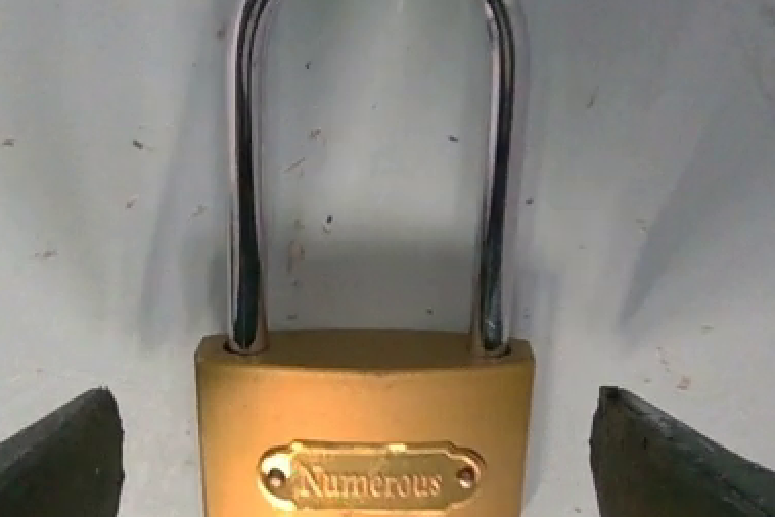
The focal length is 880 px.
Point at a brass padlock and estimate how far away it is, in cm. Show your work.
Pixel: (362, 424)
Endpoints: (232, 246), (506, 246)
Size in pixels = 506 - 232 = 274 px
Real size ≈ 4.6 cm
Depth = focal length · real size / size in pixels = 880 · 4.6 / 274 = 14.8 cm
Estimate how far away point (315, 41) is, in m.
0.14
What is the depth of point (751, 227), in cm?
14.9
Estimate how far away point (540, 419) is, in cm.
16.3
